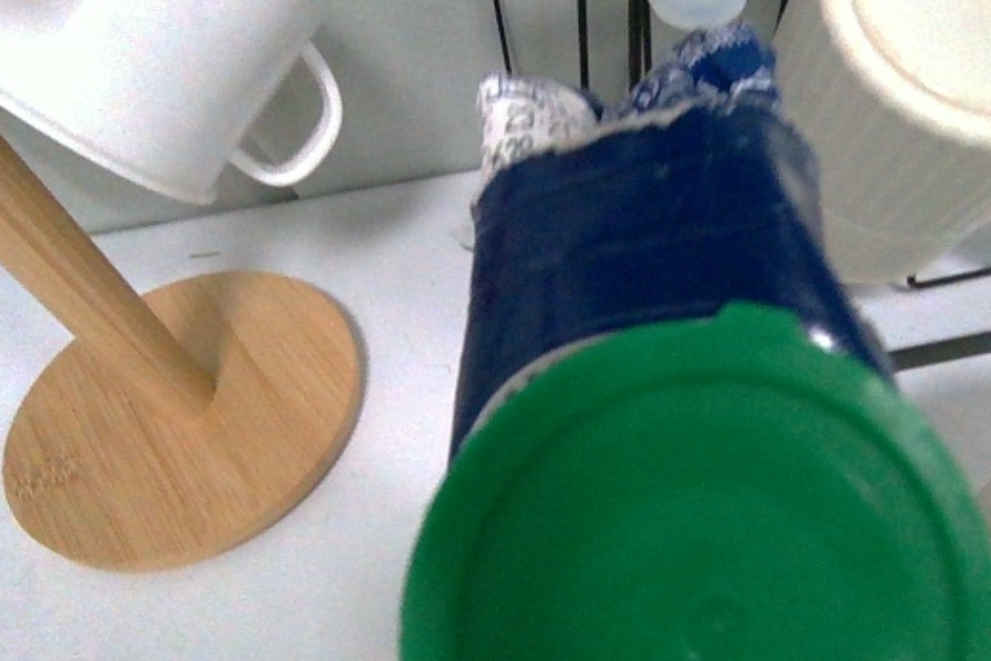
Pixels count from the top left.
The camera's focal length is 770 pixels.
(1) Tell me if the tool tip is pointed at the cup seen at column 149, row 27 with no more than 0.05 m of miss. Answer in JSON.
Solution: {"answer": false}
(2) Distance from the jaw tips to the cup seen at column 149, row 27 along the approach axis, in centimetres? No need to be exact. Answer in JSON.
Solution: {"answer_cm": 11}
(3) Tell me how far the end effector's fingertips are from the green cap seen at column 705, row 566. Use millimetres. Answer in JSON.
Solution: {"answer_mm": 45}
